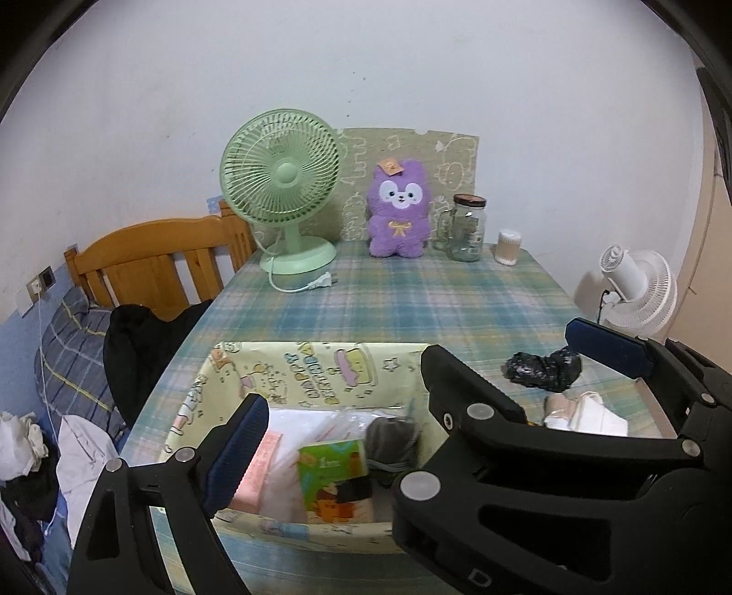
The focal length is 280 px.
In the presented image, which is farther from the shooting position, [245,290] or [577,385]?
[245,290]

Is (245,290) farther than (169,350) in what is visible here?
No

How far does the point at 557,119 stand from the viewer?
44.9cm

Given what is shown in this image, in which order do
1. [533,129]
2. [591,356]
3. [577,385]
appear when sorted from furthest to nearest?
[533,129] > [577,385] > [591,356]

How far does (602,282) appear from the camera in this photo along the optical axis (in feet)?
2.33

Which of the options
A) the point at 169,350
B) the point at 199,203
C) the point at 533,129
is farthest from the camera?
the point at 169,350

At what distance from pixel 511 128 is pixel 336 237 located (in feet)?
1.71

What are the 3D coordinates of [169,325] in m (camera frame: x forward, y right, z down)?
(0.753, -0.655, 0.018)

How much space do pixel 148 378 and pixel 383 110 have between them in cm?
88.1

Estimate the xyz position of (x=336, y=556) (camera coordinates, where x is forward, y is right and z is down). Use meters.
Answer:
(0.166, -0.027, 0.190)

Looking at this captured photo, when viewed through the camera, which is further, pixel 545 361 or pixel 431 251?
pixel 431 251

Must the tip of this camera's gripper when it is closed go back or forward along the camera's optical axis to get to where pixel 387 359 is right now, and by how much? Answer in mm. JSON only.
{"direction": "forward", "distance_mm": 102}

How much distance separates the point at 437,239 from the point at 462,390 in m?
0.63

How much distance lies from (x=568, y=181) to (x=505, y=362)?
1.937 ft

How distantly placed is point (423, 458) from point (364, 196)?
0.58 meters

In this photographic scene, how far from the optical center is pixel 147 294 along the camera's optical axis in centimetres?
74.1

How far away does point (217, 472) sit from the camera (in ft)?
0.21

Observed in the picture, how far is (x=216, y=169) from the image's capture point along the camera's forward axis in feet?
1.81

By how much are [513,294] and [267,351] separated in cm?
44.1

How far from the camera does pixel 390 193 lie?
1.774 ft

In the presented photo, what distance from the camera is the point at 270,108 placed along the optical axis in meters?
0.48

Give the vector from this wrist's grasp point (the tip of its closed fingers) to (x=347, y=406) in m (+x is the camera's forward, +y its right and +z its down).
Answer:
(0.133, -0.021, 0.048)

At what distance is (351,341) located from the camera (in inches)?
15.04

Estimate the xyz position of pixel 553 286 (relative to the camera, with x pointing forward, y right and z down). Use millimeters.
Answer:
(503, 392, -72)

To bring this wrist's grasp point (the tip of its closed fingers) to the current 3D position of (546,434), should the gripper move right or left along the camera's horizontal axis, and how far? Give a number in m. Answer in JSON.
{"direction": "right", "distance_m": 0.039}

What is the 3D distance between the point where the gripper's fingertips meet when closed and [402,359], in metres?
0.11

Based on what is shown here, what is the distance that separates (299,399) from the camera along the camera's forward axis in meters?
0.26
